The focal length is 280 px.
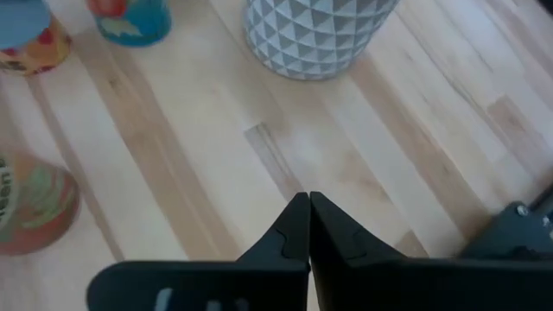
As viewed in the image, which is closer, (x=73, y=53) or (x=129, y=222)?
(x=129, y=222)

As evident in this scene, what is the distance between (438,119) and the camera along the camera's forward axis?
306 millimetres

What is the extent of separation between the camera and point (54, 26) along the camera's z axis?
0.223 m

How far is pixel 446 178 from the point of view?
0.934 feet

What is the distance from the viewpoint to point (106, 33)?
0.801 feet

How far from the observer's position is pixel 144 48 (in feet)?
0.854

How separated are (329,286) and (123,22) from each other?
256 millimetres

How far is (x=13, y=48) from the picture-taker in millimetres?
205

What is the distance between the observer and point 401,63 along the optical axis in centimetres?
31.9

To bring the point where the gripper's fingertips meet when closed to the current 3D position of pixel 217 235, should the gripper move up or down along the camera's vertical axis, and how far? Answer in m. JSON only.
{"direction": "down", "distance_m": 0.043}

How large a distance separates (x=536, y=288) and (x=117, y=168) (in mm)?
249

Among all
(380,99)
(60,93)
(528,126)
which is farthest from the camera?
(528,126)

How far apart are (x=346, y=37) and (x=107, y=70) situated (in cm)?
20.5

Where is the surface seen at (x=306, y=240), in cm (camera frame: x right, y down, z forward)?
(0.6, 2.0, 6.9)

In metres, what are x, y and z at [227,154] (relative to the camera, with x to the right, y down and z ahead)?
(-0.046, -0.003, 0.246)

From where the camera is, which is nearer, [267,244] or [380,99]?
[267,244]

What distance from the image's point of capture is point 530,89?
1.147ft

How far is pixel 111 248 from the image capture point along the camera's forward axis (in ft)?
0.679

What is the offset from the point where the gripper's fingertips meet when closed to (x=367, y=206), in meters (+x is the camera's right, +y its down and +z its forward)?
(0.069, 0.026, 0.149)

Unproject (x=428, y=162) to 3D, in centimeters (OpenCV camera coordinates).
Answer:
(15.0, 0.5, 28.6)

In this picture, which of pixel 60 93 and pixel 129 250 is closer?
pixel 129 250

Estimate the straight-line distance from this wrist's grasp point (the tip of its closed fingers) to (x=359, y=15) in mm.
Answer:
150

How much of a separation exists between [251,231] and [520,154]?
312 millimetres

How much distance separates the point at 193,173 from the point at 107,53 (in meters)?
0.135

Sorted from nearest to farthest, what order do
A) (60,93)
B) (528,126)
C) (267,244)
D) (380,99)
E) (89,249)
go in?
(267,244) → (89,249) → (60,93) → (380,99) → (528,126)

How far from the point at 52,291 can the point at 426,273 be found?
9.74 inches

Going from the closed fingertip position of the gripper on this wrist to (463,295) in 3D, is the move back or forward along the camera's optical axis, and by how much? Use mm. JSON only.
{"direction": "back", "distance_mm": 73}
